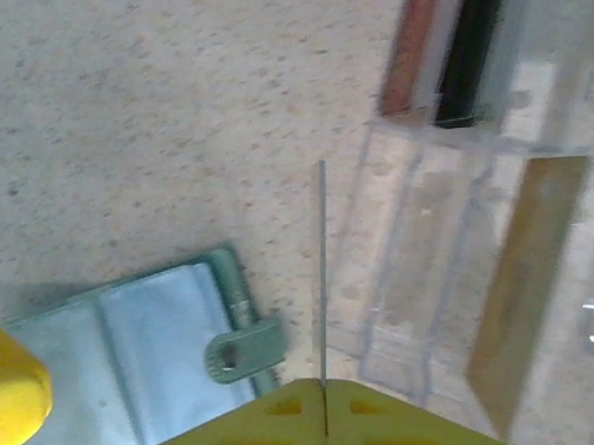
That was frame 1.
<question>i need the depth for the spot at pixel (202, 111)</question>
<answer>280 mm</answer>
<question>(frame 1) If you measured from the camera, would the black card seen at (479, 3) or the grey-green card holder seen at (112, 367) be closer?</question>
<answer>The black card</answer>
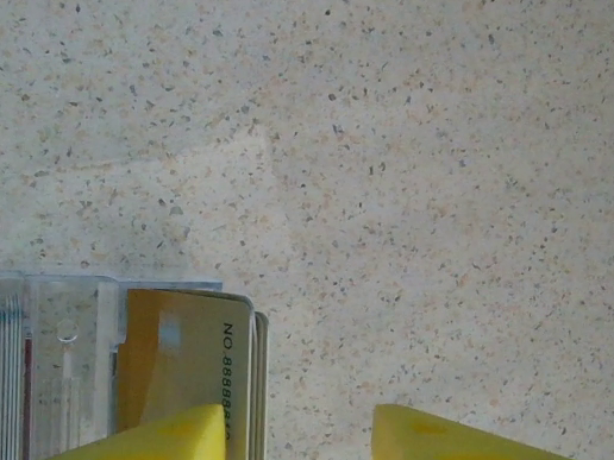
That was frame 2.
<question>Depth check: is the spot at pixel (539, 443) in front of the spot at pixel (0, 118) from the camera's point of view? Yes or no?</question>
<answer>No</answer>
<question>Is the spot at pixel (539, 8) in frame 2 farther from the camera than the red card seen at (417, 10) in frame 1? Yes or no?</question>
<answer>Yes</answer>
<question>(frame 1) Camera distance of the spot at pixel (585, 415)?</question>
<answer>235 mm</answer>
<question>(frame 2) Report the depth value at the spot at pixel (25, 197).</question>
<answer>182 mm</answer>
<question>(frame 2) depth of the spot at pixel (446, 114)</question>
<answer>245 mm</answer>
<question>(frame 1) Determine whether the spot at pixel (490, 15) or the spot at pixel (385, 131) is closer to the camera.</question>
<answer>The spot at pixel (490, 15)</answer>
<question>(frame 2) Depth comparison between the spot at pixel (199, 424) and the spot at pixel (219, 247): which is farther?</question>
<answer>The spot at pixel (219, 247)</answer>
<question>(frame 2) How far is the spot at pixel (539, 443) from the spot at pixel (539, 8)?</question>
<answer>243 mm</answer>
